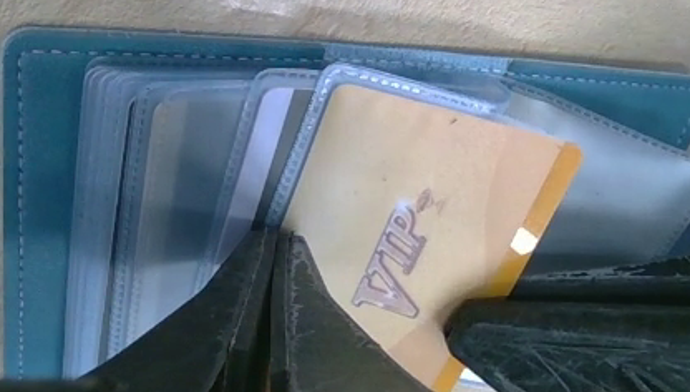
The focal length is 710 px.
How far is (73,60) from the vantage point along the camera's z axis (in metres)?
0.119

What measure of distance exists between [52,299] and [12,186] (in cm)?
3.0

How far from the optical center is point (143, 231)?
0.453 ft

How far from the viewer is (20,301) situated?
5.72 inches

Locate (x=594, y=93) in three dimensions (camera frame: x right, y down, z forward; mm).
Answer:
(58, -24, 168)

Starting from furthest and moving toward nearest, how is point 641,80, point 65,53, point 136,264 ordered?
point 641,80, point 136,264, point 65,53

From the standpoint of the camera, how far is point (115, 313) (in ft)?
0.491

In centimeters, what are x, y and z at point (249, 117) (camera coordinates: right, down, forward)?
(-1.8, -1.5, 13.0)

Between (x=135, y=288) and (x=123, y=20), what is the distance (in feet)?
0.182

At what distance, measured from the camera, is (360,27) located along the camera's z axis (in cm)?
13.9

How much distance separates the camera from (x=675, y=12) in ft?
0.551

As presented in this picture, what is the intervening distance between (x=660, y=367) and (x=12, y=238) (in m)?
0.131

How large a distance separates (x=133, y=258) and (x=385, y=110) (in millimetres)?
58

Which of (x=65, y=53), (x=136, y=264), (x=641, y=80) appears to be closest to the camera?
(x=65, y=53)

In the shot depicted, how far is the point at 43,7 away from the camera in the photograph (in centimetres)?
11.4

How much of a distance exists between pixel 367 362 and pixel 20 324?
95mm

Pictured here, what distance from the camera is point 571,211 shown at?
17.1 cm

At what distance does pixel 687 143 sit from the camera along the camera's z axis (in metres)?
0.190

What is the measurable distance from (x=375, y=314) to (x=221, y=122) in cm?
6.3

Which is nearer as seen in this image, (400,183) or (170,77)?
(170,77)

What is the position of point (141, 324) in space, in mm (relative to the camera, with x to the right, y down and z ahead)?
(-43, 27, 153)

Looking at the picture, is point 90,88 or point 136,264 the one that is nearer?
point 90,88

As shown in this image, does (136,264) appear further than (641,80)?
No
